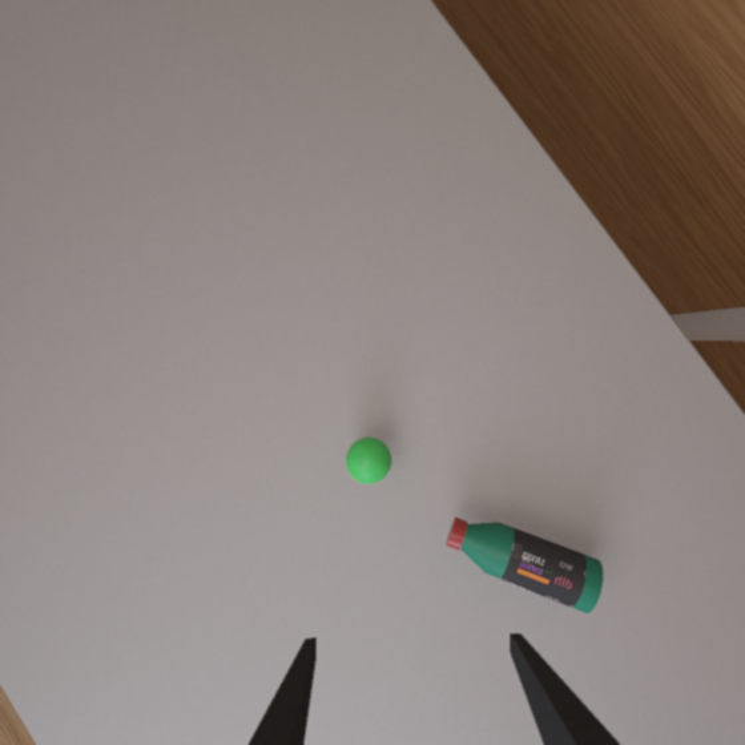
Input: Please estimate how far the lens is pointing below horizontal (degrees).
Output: 77
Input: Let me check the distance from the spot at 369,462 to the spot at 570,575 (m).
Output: 0.21
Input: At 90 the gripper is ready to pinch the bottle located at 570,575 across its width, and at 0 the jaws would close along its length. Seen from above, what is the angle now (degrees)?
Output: 19
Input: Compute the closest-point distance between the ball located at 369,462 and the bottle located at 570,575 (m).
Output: 0.08
